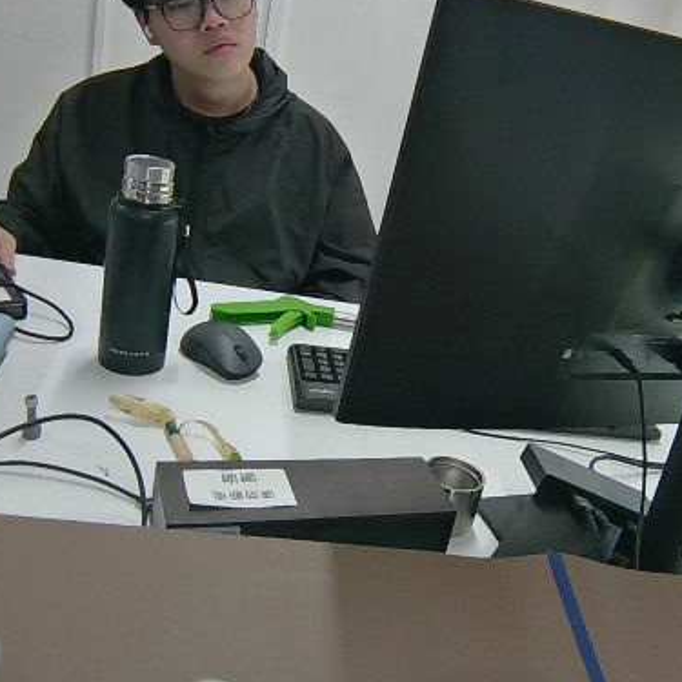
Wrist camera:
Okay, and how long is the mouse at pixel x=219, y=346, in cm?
Roughly 8.9 centimeters.

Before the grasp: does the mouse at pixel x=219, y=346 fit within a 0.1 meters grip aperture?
Yes.

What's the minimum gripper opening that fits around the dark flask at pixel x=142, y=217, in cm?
Roughly 6.6 centimeters.

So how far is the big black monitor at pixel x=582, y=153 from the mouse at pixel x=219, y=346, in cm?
Roughly 51.5 centimeters.

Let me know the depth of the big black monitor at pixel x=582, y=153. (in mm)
Roughly 578 millimeters.

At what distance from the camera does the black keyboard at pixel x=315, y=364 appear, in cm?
Roughly 97.4 centimeters.

